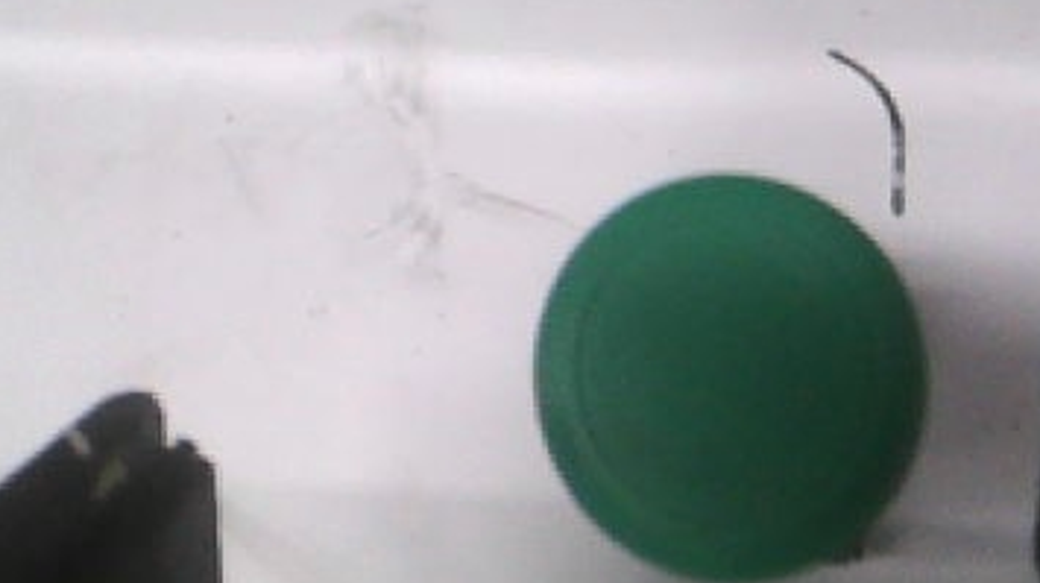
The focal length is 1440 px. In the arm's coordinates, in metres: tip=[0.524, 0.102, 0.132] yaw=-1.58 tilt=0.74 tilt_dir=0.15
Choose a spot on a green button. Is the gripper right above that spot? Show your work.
Green button: at (730, 382)
Going straight down, the gripper lands at: (655, 510)
Gap right in the picture ≈ 0.008 m
Gap up in the picture ≈ 0.012 m
Picture right, in the arm's axes = (cos(yaw), sin(yaw)) = (cos(-1.58), sin(-1.58)) = (-0.009, -1.000)
Picture up, in the arm's axes = (-sin(yaw), cos(yaw)) = (1.000, -0.009)
Move = gap right × picture right + gap up × picture up = 0.008 × (-0.009, -1.000) + 0.012 × (1.000, -0.009) = (0.012, -0.008) m
New position = tip + move = (0.524, 0.102) + (0.012, -0.008) = (0.536, 0.094) m
Distance to move = √(0.012² + (-0.008)²) = 0.014 m
Lined up (within 0.02 m)? 0.014 < 0.02, so yes
